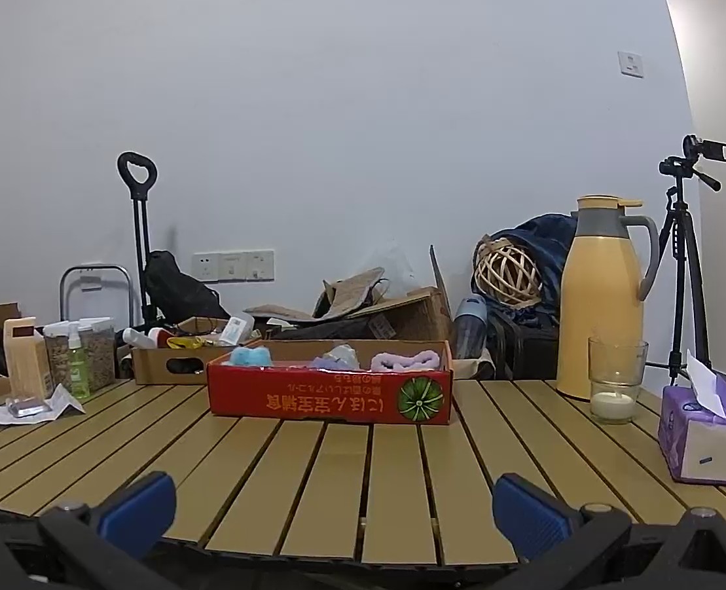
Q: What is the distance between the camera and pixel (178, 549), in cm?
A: 30.8
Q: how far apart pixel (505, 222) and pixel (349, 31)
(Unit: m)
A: 0.746
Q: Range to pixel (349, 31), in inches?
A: 52.9
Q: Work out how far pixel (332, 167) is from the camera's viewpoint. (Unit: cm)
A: 137.4
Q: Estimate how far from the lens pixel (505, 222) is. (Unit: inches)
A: 53.4
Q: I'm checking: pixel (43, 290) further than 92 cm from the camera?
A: yes
